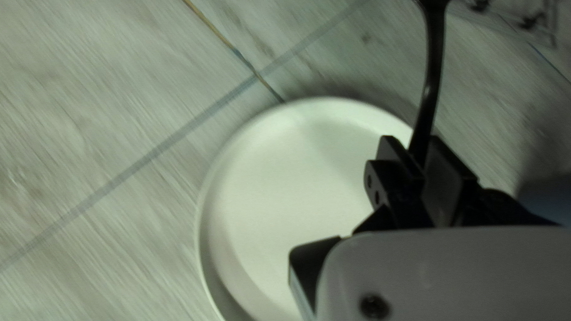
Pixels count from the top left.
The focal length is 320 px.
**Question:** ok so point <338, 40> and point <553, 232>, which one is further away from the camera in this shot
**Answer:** point <338, 40>

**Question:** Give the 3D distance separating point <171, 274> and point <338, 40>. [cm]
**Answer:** 29.9

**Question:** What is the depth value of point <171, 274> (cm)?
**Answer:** 27.6

